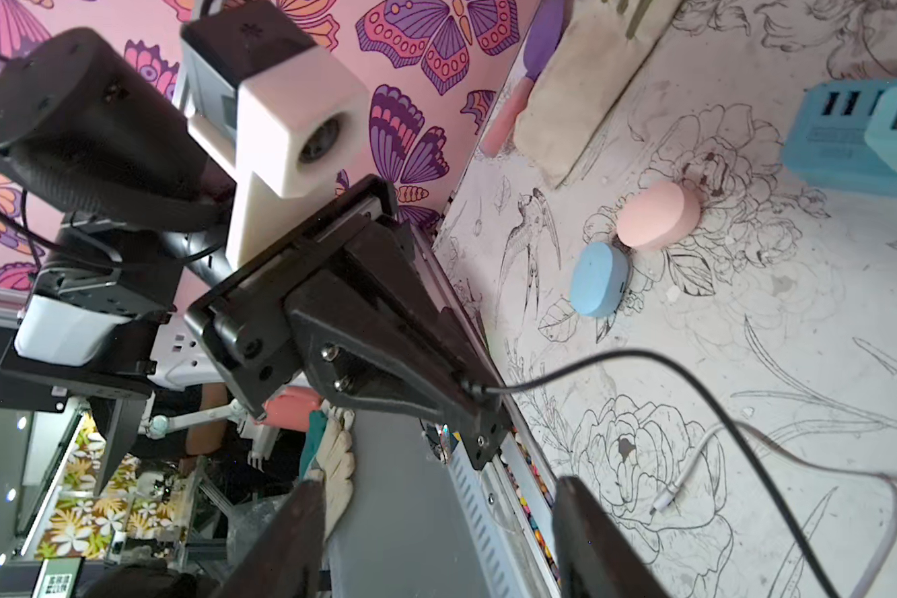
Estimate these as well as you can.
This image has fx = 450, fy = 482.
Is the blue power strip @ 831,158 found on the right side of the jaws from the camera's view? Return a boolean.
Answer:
True
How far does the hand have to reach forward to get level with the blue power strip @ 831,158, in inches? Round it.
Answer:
7
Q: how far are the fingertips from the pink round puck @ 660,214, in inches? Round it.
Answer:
12
